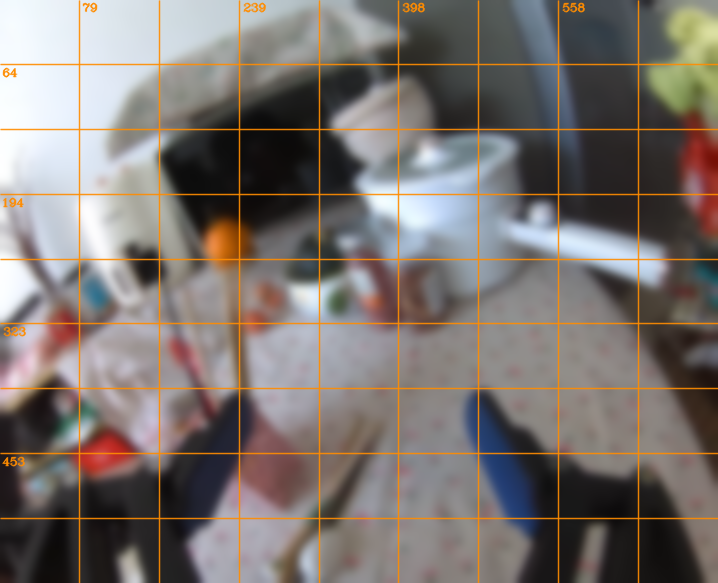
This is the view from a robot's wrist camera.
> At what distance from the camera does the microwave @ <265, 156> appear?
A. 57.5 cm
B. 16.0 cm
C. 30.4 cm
A
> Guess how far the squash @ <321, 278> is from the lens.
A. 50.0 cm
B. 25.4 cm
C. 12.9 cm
A
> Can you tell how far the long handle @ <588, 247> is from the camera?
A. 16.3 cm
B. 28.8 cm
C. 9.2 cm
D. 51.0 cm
B
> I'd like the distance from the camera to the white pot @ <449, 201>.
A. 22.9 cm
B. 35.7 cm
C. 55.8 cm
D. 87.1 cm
B
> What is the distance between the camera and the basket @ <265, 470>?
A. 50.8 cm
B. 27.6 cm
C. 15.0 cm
B
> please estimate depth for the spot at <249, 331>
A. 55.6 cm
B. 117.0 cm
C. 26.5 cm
A
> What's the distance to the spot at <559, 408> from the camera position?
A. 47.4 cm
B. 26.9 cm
B
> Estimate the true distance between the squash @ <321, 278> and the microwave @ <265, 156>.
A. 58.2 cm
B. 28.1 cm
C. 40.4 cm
B
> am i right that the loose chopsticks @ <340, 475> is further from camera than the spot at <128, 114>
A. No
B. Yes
A
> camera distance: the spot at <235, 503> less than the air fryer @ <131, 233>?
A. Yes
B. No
A
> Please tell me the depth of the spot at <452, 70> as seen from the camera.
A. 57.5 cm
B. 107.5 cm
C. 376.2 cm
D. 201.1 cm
A
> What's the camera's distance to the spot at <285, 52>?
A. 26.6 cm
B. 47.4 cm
B
